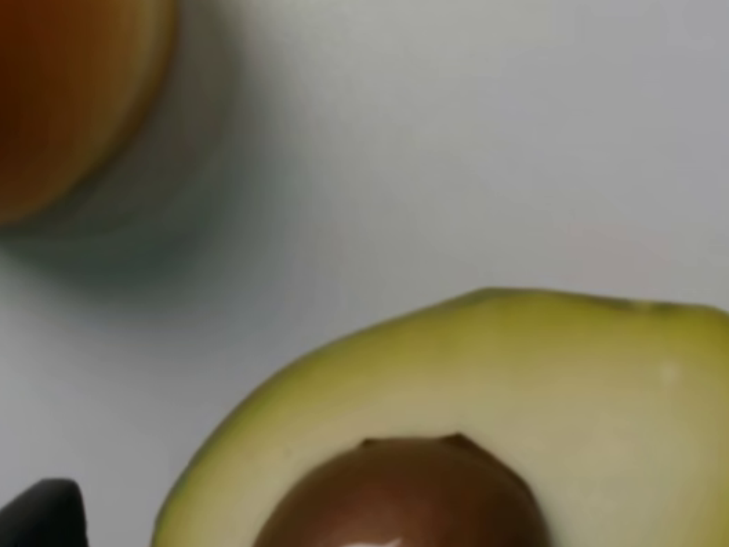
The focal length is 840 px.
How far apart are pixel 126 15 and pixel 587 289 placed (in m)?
0.085

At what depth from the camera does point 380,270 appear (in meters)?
0.148

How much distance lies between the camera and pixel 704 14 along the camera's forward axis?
13.2cm

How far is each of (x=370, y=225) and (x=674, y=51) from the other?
5.6 cm

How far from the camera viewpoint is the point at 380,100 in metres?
0.143

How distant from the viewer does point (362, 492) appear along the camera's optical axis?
0.310 feet

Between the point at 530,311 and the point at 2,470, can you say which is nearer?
the point at 530,311

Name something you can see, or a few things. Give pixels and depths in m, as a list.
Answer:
- halved avocado [478,455]: 0.102 m

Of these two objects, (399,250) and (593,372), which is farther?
(399,250)

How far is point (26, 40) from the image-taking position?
0.111 m

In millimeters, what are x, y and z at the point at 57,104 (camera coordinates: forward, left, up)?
(119, 43, 24)

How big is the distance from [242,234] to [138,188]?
0.067 ft

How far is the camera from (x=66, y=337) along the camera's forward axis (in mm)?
161

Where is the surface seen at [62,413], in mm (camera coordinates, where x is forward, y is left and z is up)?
(164, 58, -27)

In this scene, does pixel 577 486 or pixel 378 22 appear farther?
pixel 378 22

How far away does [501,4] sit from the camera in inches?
5.42

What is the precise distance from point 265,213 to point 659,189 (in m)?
0.067

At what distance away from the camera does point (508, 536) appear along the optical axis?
9.4 centimetres
